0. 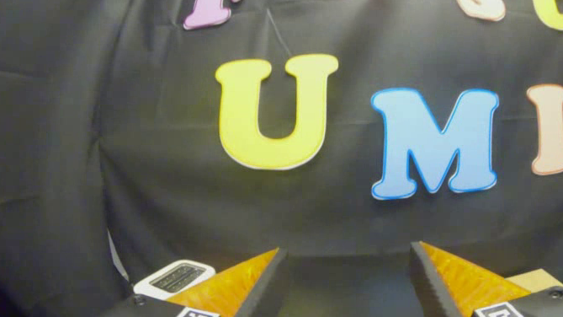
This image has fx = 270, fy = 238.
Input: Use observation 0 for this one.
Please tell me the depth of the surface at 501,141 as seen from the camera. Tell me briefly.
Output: Somewhere near 571 millimeters.
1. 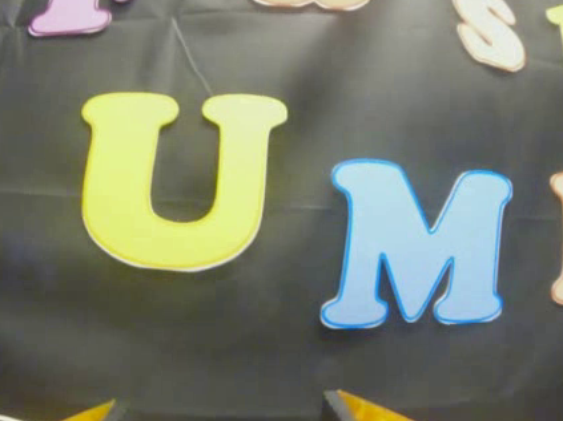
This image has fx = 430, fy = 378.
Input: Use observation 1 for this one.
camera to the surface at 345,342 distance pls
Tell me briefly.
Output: Depth: 663 millimeters.
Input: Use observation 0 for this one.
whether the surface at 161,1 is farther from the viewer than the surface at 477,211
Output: yes
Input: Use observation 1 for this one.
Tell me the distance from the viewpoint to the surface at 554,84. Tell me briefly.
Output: I'd estimate 802 millimeters.
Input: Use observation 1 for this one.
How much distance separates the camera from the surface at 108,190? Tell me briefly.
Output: Roughly 642 millimeters from the viewpoint.
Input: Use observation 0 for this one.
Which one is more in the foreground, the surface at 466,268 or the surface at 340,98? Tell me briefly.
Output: The surface at 466,268, it seems.
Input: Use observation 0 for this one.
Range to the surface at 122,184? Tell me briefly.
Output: Depth: 857 millimeters.
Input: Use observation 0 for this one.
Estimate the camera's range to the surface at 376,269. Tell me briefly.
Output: It's roughly 632 millimeters from the lens.
